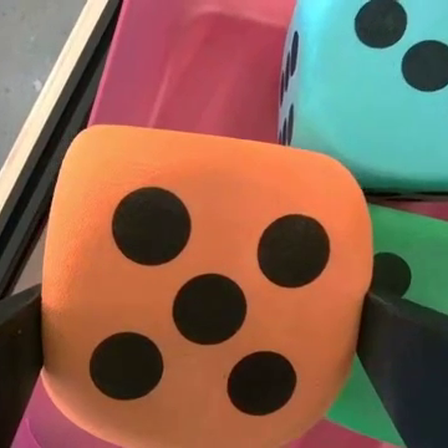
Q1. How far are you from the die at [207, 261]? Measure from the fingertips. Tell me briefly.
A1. Right now, the die at [207, 261] is 19 mm from the gripper tips.

